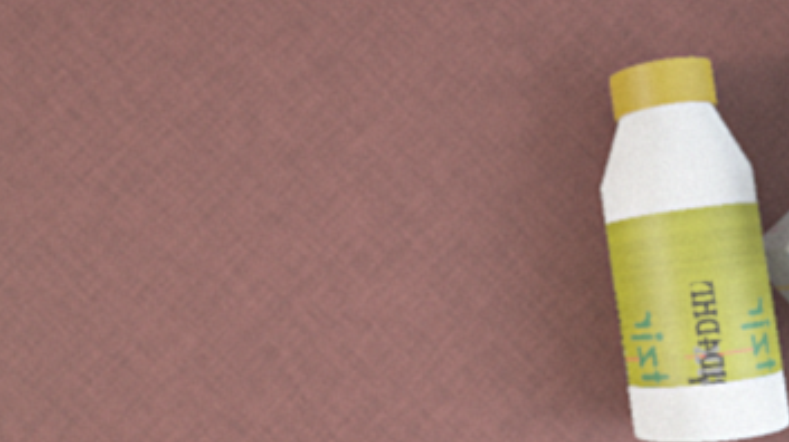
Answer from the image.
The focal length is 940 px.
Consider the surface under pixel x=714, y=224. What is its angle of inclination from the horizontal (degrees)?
approximately 4 deg
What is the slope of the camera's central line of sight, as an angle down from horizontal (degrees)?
approximately 84 deg
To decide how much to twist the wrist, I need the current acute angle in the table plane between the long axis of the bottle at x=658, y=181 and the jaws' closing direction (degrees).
approximately 84 deg
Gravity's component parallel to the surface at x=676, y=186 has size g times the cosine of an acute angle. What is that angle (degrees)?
approximately 71 deg
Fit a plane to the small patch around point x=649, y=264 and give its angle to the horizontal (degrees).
approximately 48 deg
